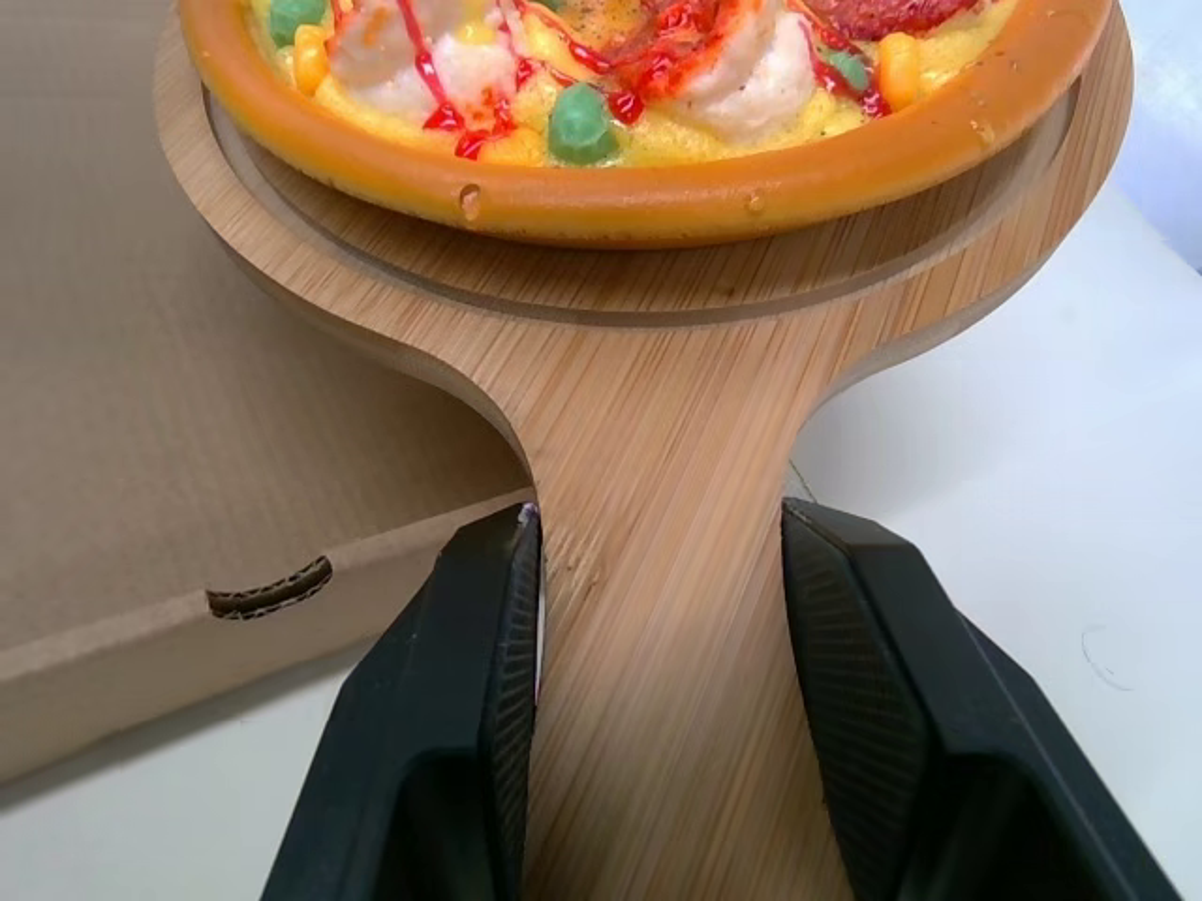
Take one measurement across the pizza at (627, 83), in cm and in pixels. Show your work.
Physical span: about 10.3 cm
Opposite edges: (288, 83), (943, 83)
Apparent span = 943 - 288 = 655 px
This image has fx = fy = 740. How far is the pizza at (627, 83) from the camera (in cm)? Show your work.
Depth = focal length * physical span / apparent span = 740 * 10.3 / 655 = 11.6 cm
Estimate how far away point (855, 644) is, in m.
0.070
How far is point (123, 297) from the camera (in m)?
0.195
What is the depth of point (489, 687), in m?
0.063
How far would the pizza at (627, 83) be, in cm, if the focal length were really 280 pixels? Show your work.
Depth = focal length * physical span / apparent span = 280 * 10.3 / 655 = 4.4 cm
